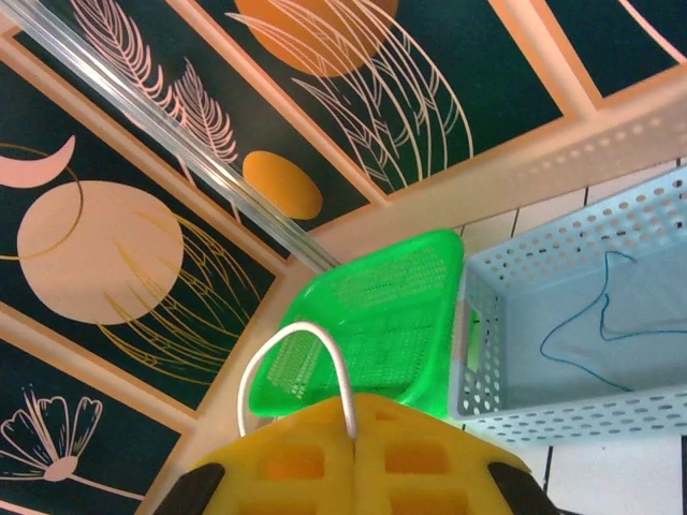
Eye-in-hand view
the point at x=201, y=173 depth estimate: 84.3 centimeters
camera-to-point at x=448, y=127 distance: 57.5 centimeters
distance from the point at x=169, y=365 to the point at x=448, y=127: 60.7 centimeters
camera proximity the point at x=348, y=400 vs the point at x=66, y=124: The point at x=348, y=400
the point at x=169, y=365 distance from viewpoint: 74.9 centimeters
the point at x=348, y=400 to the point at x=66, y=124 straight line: 83.8 centimeters
